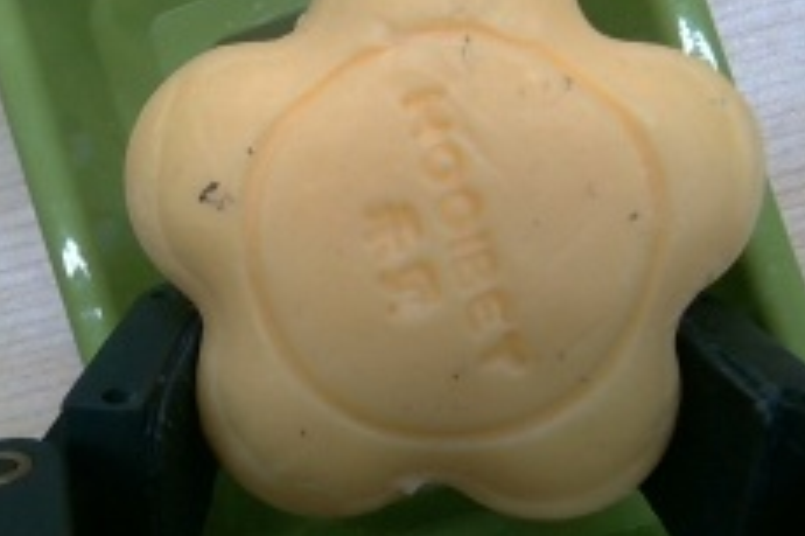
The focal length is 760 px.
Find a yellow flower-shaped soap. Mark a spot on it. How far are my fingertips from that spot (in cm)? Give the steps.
Where the fingertips would meet: at (411, 332), depth ≈ 11.2 cm
Yellow flower-shaped soap: at (442, 180), depth ≈ 6.5 cm
Forward = object depth − fingertip depth = 6.5 − 11.2 = -4.7 cm
Right of the fingertips ≈ -0.1 cm
Down from the fingertips ≈ -1.4 cm
Distance = √(forward² + right² + down²) = √((-4.7)² + (-0.1)² + (-1.4)²) = 4.9 cm
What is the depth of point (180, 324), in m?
0.084
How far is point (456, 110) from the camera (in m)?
0.065
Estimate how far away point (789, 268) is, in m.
0.089
